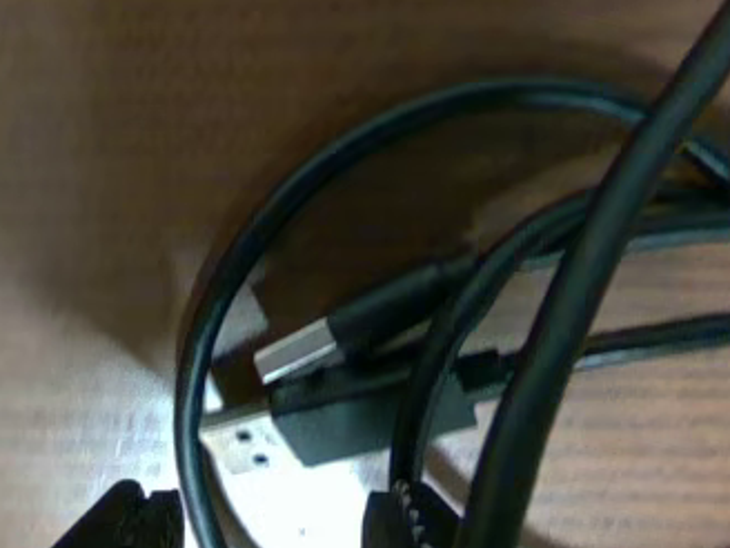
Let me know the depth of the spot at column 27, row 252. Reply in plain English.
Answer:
From the lens, the spot at column 27, row 252 is about 104 millimeters away.
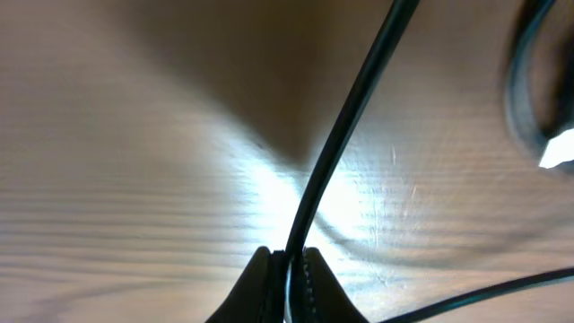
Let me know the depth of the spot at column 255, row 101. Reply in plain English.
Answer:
From the lens, the spot at column 255, row 101 is about 99 millimeters away.
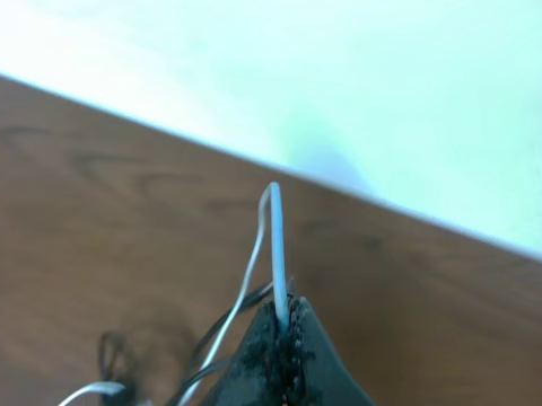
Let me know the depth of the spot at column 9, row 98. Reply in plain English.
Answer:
From the lens, the spot at column 9, row 98 is about 549 millimeters away.
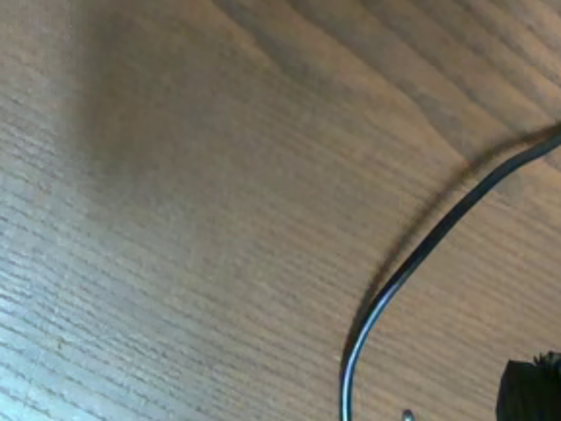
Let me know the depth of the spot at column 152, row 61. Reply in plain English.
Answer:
From the lens, the spot at column 152, row 61 is about 208 millimeters away.
